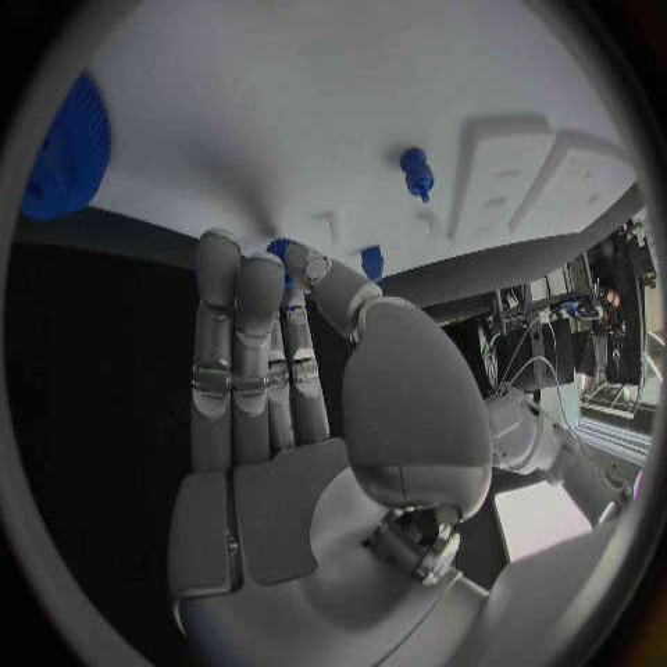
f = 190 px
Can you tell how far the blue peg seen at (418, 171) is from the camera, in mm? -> That's 68 mm.
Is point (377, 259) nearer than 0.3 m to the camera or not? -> yes
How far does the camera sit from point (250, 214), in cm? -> Looks like 9.8 cm.
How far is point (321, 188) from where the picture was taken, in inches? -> Looks like 3.6 in.
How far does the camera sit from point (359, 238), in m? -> Roughly 0.144 m.
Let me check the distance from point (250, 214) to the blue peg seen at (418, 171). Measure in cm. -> roughly 9.3 cm
